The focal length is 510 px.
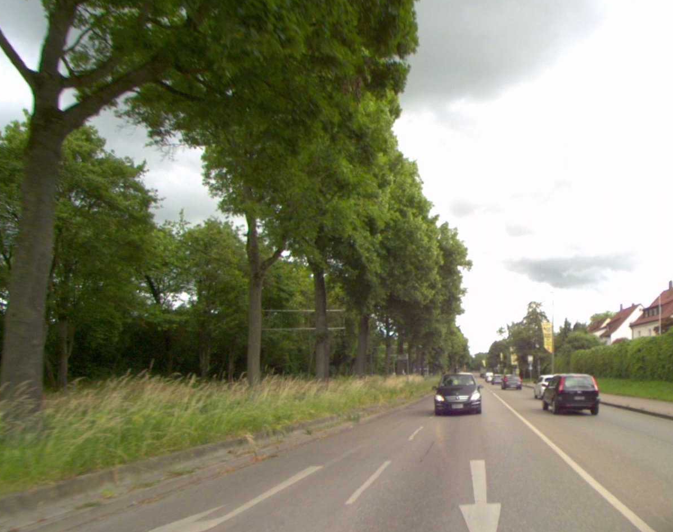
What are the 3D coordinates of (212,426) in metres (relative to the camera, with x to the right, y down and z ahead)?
(-2.43, 3.31, 11.07)

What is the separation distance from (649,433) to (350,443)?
7937 millimetres

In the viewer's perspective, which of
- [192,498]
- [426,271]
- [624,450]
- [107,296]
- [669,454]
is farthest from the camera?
[107,296]

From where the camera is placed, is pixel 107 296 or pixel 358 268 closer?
pixel 358 268

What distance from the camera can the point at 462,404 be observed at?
17511mm

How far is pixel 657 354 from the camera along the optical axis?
26615mm

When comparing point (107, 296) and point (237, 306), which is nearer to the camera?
point (107, 296)

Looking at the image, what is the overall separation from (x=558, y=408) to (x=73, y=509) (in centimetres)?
1435

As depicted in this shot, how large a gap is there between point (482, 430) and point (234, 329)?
1234 inches

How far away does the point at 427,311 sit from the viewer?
29.9 m

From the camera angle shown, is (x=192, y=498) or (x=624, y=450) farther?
(x=624, y=450)

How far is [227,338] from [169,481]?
33.8 metres

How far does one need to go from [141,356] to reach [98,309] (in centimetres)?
1192

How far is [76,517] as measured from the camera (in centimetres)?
660

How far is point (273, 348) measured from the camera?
5628 centimetres

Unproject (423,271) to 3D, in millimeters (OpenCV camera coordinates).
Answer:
(4100, 207, 23806)

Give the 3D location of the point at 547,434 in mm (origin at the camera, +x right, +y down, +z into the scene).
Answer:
(5288, 4148, 11692)

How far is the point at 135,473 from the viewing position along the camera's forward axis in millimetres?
7959

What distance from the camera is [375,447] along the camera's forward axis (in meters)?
11.4

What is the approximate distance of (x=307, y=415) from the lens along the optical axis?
14.2 metres

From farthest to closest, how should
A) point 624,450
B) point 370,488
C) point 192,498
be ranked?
1. point 624,450
2. point 192,498
3. point 370,488

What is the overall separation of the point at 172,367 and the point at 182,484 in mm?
33598

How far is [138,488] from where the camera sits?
303 inches
